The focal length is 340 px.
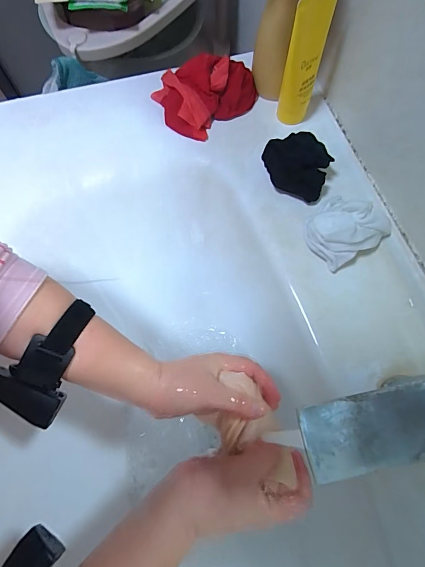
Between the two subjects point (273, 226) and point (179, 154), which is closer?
point (273, 226)

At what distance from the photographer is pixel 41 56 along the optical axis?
121.7 cm

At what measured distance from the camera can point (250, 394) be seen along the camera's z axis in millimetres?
310

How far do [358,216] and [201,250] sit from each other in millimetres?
196

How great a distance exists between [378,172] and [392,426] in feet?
0.988

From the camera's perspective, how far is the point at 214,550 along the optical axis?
0.419m

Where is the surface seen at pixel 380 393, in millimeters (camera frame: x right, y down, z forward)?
(99, 65, 209)

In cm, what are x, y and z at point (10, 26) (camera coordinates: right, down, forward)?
(-71.5, -91.0, 116.4)

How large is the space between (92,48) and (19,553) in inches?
23.19

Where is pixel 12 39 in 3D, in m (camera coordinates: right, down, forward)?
(-0.729, -0.888, 1.201)

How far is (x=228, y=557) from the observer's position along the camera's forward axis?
0.410m

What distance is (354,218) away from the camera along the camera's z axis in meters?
0.349

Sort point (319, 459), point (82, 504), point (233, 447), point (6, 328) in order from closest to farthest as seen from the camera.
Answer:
1. point (319, 459)
2. point (6, 328)
3. point (233, 447)
4. point (82, 504)

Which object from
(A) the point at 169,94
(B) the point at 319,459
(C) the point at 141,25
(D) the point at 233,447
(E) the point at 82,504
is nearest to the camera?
(B) the point at 319,459

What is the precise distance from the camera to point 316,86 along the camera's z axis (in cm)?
45.3

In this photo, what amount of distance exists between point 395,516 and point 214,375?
0.219 meters

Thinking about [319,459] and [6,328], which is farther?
[6,328]

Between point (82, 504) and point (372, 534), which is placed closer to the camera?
point (372, 534)

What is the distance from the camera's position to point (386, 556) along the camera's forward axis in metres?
0.337

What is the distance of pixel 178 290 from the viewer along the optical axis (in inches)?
18.41

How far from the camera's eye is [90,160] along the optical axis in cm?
44.5

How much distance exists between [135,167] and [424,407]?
1.320 ft

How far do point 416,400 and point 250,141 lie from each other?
0.356 meters
